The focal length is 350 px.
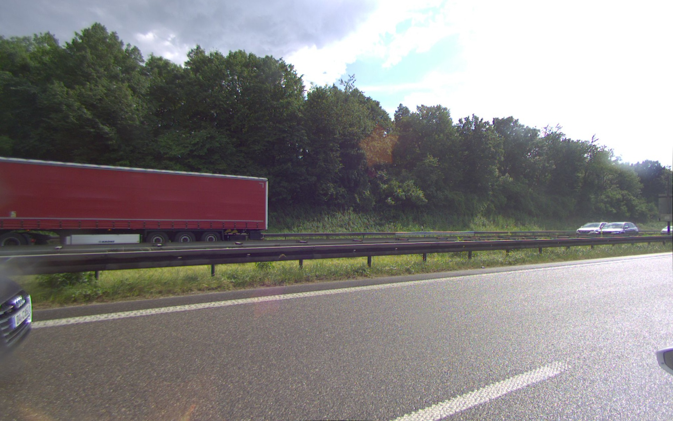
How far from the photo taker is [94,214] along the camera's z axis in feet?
53.5

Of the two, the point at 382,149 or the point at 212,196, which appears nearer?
the point at 212,196

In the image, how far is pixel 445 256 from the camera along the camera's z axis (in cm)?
1077

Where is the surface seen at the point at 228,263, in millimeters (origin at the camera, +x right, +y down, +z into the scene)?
(-2785, 1220, 8655)

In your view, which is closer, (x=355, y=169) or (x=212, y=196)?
(x=212, y=196)

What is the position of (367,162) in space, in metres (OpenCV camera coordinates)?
(3.84, -6.62, 47.01)

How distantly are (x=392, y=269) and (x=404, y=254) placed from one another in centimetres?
168

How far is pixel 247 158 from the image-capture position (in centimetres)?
3518

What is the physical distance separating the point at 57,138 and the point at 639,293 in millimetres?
35434

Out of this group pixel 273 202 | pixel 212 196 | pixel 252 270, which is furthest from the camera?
pixel 273 202

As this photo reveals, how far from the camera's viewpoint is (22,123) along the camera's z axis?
29.4 m

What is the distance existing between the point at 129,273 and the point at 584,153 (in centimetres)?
8100

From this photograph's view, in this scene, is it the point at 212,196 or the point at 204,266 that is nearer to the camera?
the point at 204,266

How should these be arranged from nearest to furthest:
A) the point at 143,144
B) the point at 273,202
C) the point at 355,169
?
the point at 273,202
the point at 143,144
the point at 355,169

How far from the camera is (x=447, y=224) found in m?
44.8

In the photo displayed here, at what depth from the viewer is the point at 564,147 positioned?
215 feet

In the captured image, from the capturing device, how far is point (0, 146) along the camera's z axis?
26.2m

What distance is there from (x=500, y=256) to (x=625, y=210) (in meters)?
81.3

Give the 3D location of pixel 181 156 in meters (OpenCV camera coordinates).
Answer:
(-14.47, -4.96, 31.60)

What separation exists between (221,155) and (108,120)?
9.39 meters

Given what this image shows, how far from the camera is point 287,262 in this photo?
8951mm

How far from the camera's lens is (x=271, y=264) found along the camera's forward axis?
320 inches

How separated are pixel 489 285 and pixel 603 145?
85374 mm
